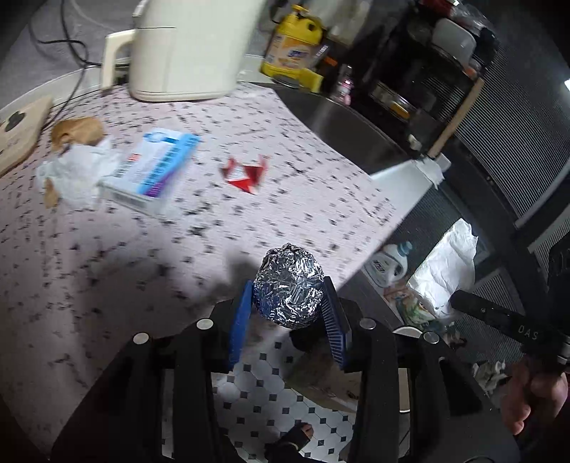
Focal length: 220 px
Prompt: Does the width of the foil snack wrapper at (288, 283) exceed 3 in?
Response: no

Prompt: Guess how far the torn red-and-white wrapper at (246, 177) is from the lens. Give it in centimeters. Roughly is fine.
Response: It's 24 cm away.

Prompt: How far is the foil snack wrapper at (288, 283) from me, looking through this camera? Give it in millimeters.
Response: Close to 107 mm.

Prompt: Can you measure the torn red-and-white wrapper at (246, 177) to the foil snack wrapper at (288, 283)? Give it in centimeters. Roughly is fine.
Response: Somewhere around 16 cm.

